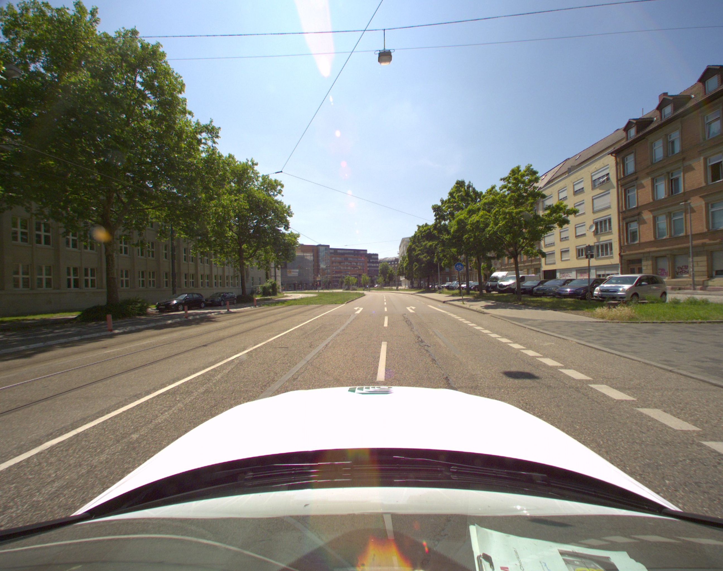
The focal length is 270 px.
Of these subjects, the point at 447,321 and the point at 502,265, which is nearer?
the point at 447,321

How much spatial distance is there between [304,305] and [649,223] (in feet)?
109

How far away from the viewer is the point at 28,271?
2105 cm

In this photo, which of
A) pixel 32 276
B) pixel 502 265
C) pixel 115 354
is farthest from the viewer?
pixel 502 265

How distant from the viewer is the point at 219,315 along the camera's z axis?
16.3 m

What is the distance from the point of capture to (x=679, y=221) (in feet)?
77.0

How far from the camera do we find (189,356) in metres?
6.14

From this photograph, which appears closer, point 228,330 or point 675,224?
point 228,330

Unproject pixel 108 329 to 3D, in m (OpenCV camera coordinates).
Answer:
(-11.08, 1.95, 11.62)

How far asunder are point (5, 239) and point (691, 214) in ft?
173

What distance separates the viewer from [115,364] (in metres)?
5.67

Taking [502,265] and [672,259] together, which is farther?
[502,265]

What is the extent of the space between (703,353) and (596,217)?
34.7 m

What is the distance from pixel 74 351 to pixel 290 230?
33736 millimetres

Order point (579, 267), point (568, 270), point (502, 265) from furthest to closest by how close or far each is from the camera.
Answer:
1. point (502, 265)
2. point (568, 270)
3. point (579, 267)

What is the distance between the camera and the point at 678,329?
7717 mm

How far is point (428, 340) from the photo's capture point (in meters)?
7.26

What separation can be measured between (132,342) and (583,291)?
22361 millimetres

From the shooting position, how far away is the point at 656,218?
82.6ft

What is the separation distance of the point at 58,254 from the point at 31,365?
25.7m

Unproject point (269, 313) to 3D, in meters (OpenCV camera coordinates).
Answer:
(-5.84, 1.77, 16.29)

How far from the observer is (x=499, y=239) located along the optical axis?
18.1m

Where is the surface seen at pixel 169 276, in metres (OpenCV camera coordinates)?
(-25.11, -0.89, 34.48)
